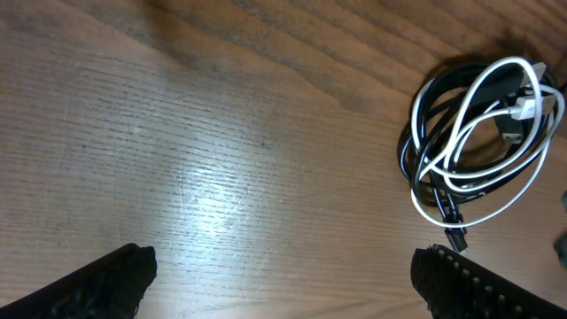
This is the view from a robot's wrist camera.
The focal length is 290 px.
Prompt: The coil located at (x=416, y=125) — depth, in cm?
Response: 18.0cm.

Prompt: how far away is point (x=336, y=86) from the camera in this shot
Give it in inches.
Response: Looks like 6.6in.

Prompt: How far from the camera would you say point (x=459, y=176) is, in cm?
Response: 19.3cm from the camera.

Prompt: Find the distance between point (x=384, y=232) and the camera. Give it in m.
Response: Point (x=384, y=232) sits about 0.239m away.

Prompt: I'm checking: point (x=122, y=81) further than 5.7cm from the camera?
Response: yes

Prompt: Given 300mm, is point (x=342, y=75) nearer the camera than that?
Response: yes

